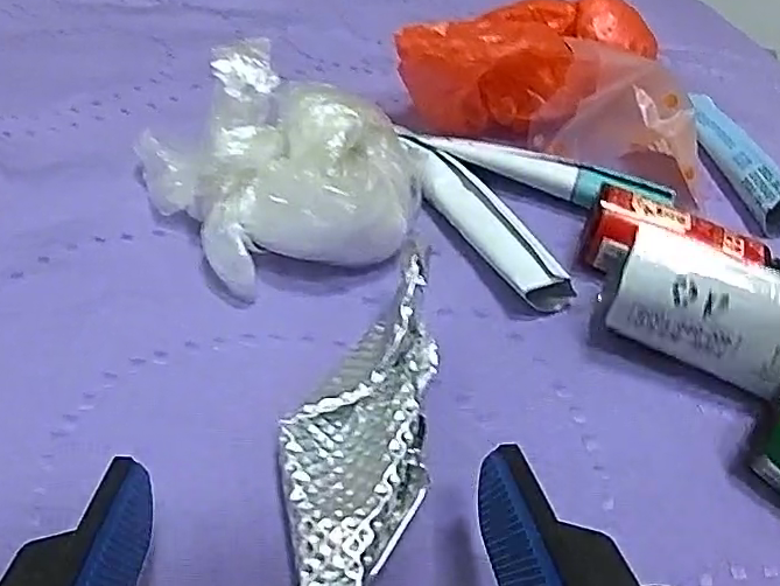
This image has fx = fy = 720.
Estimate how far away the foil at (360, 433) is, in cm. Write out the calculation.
Real size ≈ 2.9 cm
Edges: (278, 427), (424, 439)
Apparent size = sqrt((424 - 278)^2 + (439 - 427)^2) = 146 px
Depth = focal length * real size / apparent size = 720 * 2.9 / 146 = 14.3 cm
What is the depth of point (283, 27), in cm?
30.5
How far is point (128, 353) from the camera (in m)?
0.166
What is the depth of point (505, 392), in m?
0.160
